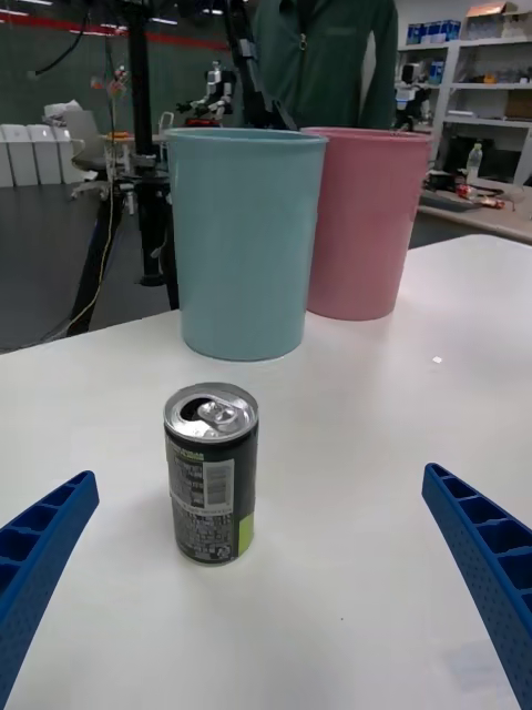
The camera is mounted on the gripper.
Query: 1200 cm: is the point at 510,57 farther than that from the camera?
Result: nope
